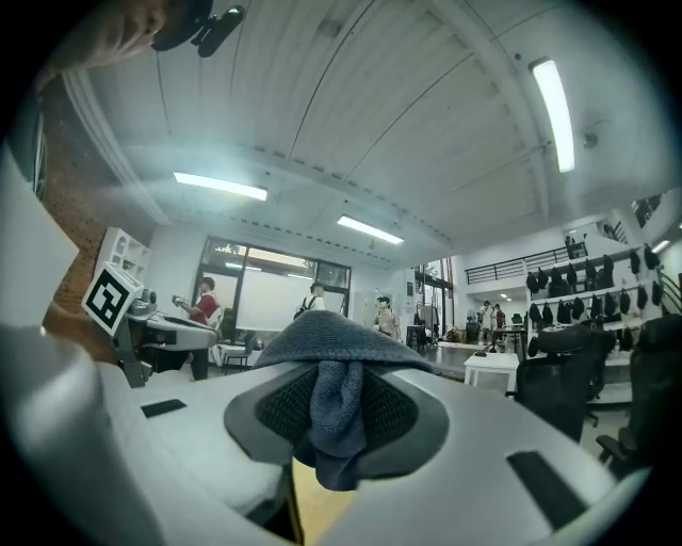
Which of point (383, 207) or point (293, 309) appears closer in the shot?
point (383, 207)

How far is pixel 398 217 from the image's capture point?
238.3cm

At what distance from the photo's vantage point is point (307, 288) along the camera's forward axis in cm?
394.1

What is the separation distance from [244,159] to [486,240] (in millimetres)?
4273

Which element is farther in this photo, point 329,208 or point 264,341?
point 264,341

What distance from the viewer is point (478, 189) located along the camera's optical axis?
5.503 ft

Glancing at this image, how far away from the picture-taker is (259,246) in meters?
3.508

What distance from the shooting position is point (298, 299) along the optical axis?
3800 mm

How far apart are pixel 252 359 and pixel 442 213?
14.508 feet

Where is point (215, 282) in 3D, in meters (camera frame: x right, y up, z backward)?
(-2.694, -0.080, -2.945)

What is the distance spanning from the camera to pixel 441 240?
9.732ft

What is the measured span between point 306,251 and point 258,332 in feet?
7.226

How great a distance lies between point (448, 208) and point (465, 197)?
1.087 feet

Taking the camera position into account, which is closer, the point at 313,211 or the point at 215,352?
the point at 215,352

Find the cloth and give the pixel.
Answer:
[331,400]

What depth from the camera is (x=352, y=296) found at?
4274mm

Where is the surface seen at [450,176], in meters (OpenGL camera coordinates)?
(1.360, 1.281, -1.616)

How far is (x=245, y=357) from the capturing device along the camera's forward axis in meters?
2.317
